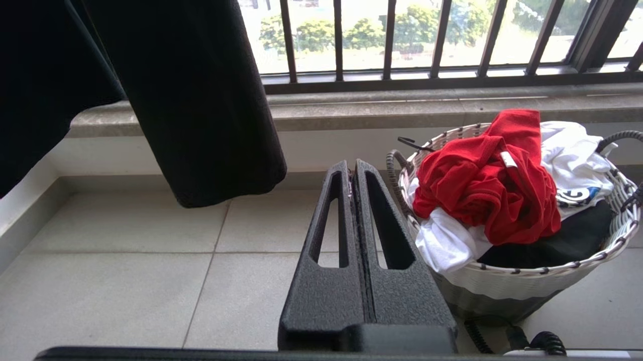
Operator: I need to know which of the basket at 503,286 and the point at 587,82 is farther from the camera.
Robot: point at 587,82
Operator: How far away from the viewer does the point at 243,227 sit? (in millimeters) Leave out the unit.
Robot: 955
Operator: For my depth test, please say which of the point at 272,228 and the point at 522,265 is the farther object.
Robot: point at 272,228
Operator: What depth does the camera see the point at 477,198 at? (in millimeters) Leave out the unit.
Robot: 452
